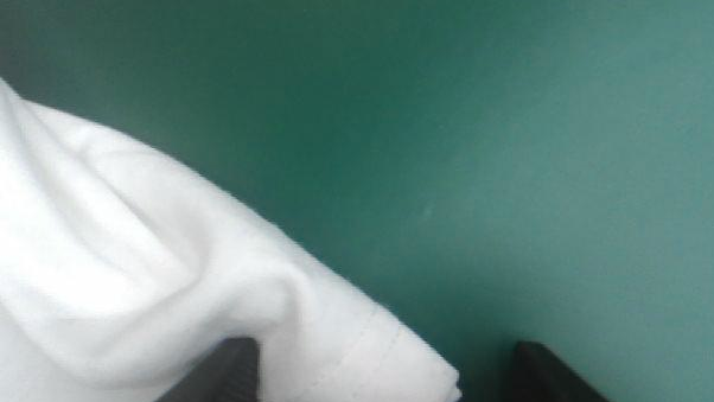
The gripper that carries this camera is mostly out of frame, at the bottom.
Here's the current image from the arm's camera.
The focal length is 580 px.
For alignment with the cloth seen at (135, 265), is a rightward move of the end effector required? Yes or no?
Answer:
no
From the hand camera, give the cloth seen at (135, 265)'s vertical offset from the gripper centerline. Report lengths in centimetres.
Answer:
2.3 up
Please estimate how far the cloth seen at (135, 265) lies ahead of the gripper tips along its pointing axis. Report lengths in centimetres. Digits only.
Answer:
0.9
